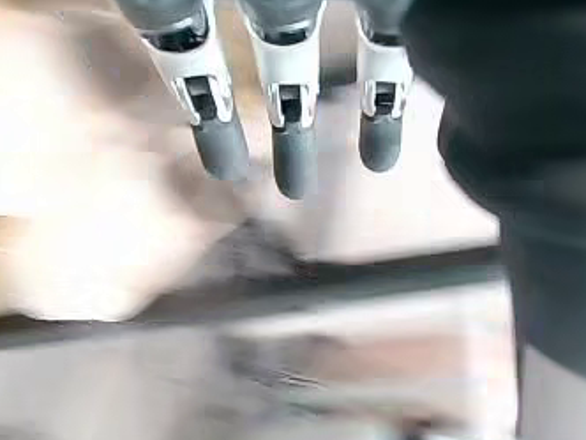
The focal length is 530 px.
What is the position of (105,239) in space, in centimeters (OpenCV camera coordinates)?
(-10.8, 1.1, 32.0)

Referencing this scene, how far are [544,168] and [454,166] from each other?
0.014 metres

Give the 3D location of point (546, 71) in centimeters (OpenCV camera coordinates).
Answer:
(2.9, -1.7, 5.8)

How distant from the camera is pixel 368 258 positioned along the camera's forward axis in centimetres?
30.6

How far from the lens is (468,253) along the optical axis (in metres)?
0.284

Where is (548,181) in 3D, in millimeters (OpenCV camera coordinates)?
(30, -5, 60)

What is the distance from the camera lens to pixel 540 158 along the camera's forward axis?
61mm

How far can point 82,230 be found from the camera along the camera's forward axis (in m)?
0.306

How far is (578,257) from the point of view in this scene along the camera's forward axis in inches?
2.38

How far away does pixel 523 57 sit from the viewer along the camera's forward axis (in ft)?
0.195

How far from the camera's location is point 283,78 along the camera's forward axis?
155 millimetres

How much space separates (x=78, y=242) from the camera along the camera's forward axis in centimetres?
30.4

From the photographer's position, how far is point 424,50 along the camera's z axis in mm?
68
